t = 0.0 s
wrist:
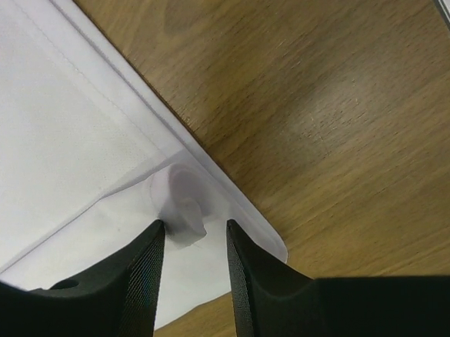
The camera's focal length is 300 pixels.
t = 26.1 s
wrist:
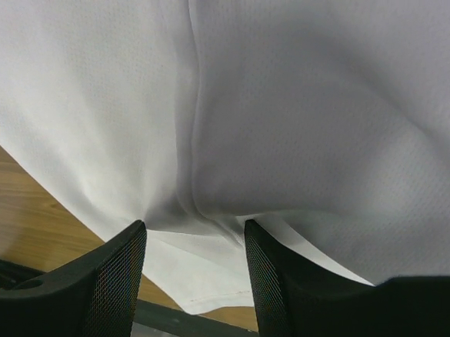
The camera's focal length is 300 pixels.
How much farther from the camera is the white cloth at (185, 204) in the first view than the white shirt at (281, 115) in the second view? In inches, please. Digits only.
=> 2.0
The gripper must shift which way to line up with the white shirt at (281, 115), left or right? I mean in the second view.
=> right
